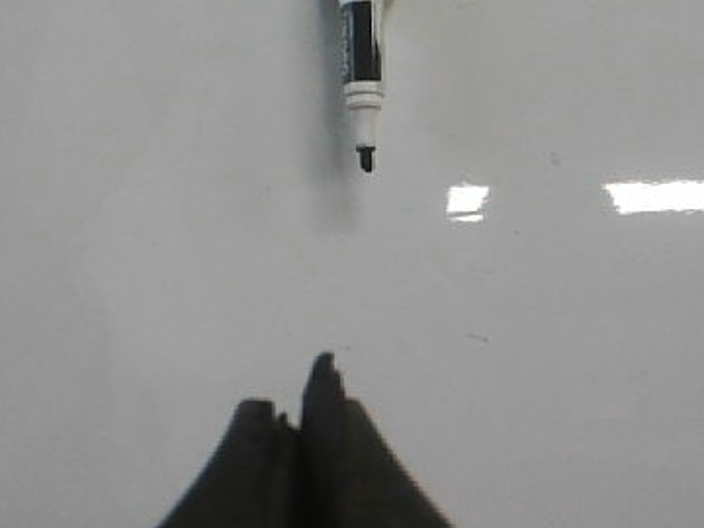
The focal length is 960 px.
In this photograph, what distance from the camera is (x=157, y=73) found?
14.19 inches

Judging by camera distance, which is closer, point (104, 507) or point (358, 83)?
point (358, 83)

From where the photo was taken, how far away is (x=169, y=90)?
360 mm

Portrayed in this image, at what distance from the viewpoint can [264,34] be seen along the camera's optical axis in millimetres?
360

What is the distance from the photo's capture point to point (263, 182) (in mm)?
359

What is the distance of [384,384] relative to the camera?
356 mm

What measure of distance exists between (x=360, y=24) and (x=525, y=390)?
0.144 meters

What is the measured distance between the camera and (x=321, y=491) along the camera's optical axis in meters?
0.104

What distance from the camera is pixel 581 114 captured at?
1.169 ft

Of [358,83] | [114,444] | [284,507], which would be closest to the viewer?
[284,507]

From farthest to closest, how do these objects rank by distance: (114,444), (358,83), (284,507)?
(114,444) → (358,83) → (284,507)

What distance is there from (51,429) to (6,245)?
0.072 meters

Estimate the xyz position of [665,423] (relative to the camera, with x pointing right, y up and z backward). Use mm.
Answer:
(112, -57, -353)

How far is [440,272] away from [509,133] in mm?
57

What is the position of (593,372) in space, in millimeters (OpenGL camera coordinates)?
(87, -39, -354)

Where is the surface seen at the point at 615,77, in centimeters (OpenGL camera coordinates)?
(9.6, 6.8, -35.6)

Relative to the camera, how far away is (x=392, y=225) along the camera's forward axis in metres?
0.357

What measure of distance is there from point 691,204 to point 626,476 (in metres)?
0.101

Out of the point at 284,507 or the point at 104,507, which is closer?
the point at 284,507

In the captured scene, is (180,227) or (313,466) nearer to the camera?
(313,466)

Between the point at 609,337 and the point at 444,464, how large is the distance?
7.5 centimetres

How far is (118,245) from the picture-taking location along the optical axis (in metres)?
0.359

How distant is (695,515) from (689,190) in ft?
0.381
